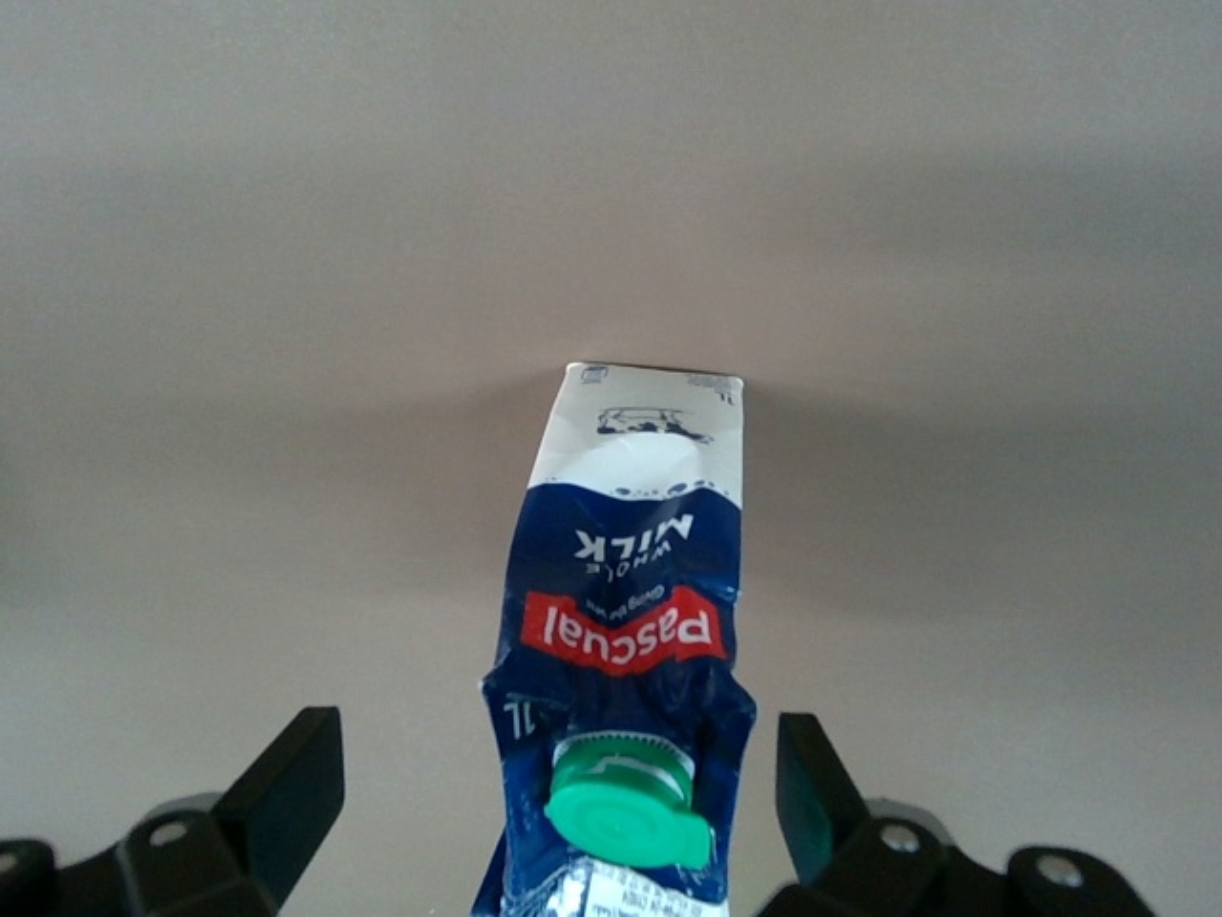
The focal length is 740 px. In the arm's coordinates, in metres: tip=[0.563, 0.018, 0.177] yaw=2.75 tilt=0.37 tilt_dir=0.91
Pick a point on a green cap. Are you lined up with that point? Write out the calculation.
Green cap: at (621, 784)
Spot straight below the gripper: (566, 730)
Offset right in the image ≈ 0.013 m
Offset up in the image ≈ 0.000 m
Image right, in the arm's axes = (cos(yaw), sin(yaw)) = (cos(2.75), sin(2.75)) = (-0.924, 0.382)
Image up, in the arm's axes = (-sin(yaw), cos(yaw)) = (-0.382, -0.924)
Move = offset right × image right + offset up × image up = 0.013 × (-0.924, 0.382) + 0.000 × (-0.382, -0.924) = (-0.012, 0.005) m
Goal = tip + move = (0.563, 0.018) + (-0.012, 0.005) = (0.551, 0.023) m
Distance to move = √((-0.012)² + 0.005²) = 0.013 m
Lined up (within 0.02 m)? 0.013 < 0.02, so yes
